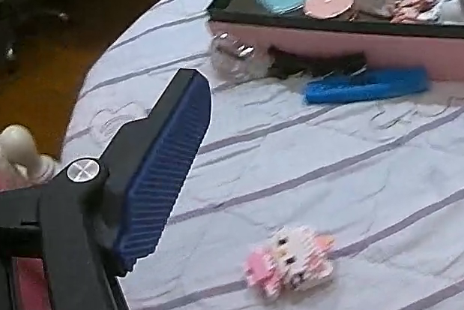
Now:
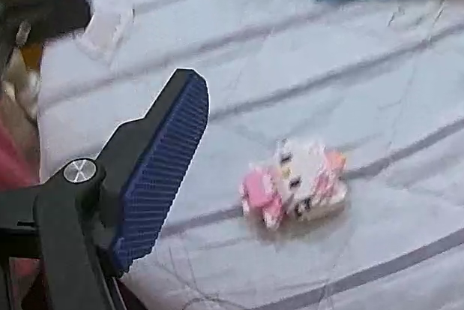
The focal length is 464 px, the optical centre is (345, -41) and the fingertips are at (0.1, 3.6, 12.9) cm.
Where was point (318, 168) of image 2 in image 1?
[310, 248]
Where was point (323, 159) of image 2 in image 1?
[314, 241]
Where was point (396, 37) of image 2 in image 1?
[376, 136]
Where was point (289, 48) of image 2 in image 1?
[284, 147]
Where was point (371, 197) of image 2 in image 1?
[354, 271]
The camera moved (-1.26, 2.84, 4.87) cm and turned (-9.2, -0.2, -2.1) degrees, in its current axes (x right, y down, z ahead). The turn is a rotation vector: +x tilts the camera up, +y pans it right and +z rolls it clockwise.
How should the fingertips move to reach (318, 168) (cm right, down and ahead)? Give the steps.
In image 1: (310, 248)
Lens distortion: too large to triangulate
Depth ≈ 21.4 cm
Right of the camera ≈ -1.3 cm
Down from the camera ≈ 10.4 cm
Offset = (right, down, depth) − fingertips = (-1.3, 10.4, 21.4) − (0.1, 3.6, 12.9) = (-1.4, 6.8, 8.5) cm
Would the fingertips close on that exact spot? no
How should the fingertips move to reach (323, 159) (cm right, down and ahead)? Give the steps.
In image 1: (314, 241)
Lens distortion: too large to triangulate
Depth ≈ 21.9 cm
Right of the camera ≈ -1.1 cm
Down from the camera ≈ 10.1 cm
Offset = (right, down, depth) − fingertips = (-1.1, 10.1, 21.9) − (0.1, 3.6, 12.9) = (-1.2, 6.5, 9.0) cm
Would the fingertips close on that exact spot? no
